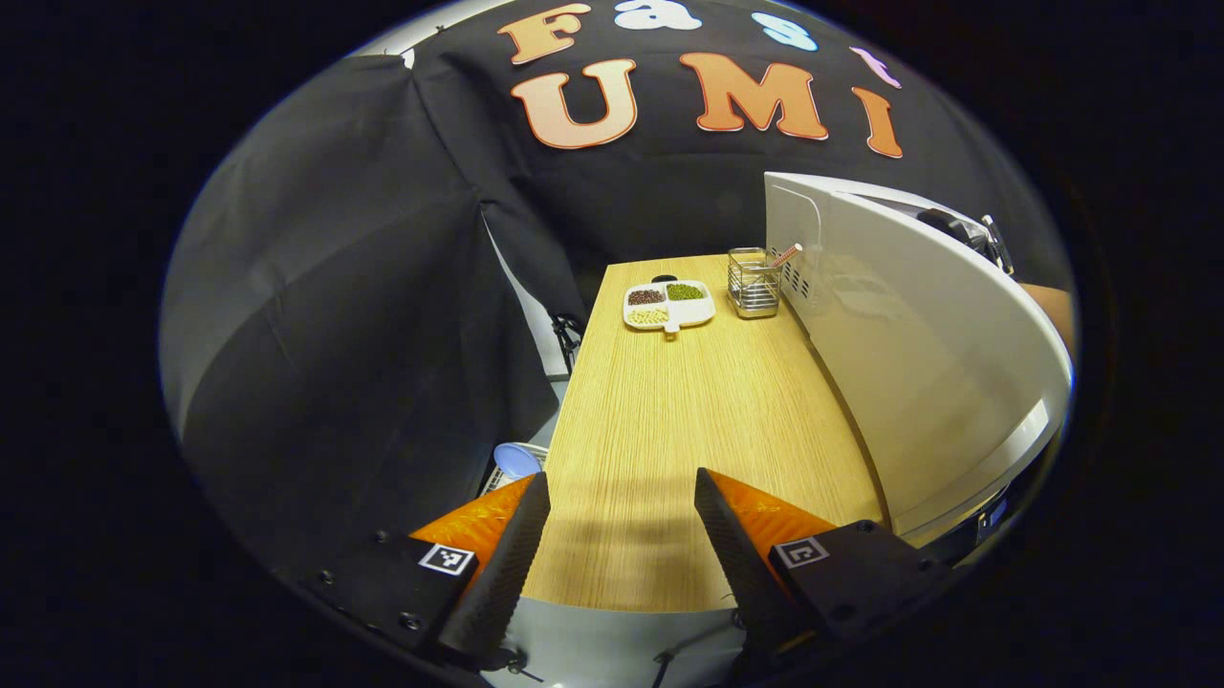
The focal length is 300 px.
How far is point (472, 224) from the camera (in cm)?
68.4
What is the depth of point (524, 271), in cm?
91.0
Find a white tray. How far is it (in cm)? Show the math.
Location: (690, 311)
Edges: (623, 312), (712, 302)
Apparent size = sqrt((712 - 623)^2 + (312 - 302)^2) = 90 px
Actual size: about 16.6 cm
Depth = focal length * actual size / apparent size = 300 * 16.6 / 90 = 55.3 cm
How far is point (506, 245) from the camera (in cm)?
83.3
